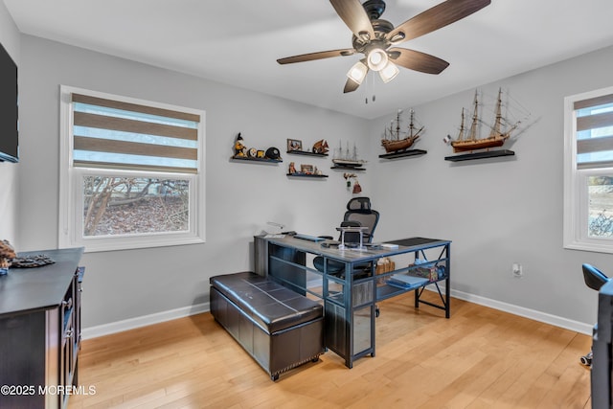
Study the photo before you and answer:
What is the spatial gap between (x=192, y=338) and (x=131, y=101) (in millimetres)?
2350

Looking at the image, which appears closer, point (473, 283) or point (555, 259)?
point (555, 259)

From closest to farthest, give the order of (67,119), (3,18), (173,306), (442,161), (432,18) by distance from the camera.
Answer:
(432,18) < (3,18) < (67,119) < (173,306) < (442,161)

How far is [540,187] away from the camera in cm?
288

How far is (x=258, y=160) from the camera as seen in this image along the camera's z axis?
134 inches

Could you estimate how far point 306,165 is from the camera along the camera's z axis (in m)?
3.94

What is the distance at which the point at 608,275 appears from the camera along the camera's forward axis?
2457 mm

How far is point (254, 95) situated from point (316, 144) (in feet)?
3.59

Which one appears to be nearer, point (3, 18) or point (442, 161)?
point (3, 18)

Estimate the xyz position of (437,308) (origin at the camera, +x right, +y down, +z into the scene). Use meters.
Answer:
(1.53, 1.22, 3.20)

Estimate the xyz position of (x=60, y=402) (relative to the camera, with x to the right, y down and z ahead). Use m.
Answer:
(-1.08, 0.87, 1.21)

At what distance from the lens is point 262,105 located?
353 cm

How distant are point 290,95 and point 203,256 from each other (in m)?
2.30

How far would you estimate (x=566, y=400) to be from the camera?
68.1 inches

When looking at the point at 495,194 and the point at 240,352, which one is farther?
the point at 495,194

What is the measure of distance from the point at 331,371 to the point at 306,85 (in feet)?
9.76

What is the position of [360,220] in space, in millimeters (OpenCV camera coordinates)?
(640, 193, 3242)

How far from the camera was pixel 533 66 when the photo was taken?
2.87 meters

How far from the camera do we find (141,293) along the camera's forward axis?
273 centimetres

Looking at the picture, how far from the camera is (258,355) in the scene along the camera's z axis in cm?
206

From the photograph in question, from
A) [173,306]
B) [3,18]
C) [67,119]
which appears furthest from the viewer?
[173,306]

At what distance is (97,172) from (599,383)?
3411 millimetres

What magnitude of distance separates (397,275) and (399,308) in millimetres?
516
